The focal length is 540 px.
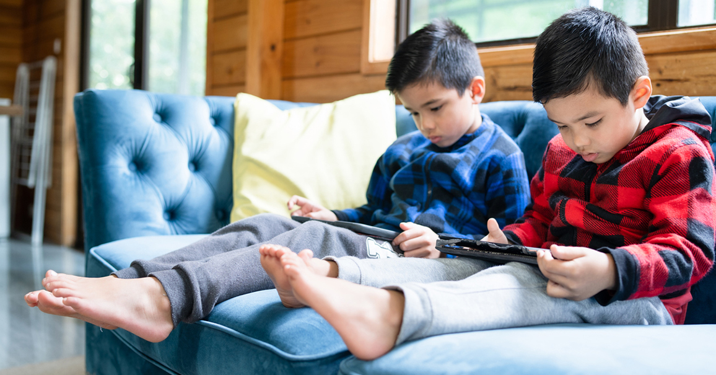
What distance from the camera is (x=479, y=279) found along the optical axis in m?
0.71

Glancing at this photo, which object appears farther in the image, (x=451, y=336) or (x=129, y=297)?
(x=129, y=297)

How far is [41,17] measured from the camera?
402cm

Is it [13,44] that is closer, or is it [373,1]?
[373,1]

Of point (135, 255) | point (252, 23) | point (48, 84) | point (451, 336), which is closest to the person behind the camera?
point (451, 336)

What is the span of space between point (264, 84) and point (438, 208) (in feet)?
4.19

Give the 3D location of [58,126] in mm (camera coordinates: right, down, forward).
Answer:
(-2071, -420, 3722)

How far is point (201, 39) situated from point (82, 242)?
5.51 ft

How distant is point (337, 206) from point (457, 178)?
373mm

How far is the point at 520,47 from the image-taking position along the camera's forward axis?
1.45 metres

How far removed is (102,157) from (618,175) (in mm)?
1139

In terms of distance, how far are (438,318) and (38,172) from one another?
393cm

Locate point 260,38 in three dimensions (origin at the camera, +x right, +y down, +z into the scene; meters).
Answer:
(-0.39, -0.59, 2.15)

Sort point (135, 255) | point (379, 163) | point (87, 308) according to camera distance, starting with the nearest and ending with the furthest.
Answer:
point (87, 308) < point (135, 255) < point (379, 163)

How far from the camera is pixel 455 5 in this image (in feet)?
5.83

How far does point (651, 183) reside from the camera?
792mm

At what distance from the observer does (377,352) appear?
62 centimetres

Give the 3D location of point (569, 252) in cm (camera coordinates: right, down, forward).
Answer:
(26, 8, 68)

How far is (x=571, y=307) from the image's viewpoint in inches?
28.4

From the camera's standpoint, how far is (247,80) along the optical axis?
2.20 metres

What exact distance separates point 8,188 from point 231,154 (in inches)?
118

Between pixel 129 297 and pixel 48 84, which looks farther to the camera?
pixel 48 84

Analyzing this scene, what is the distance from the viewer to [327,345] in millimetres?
699
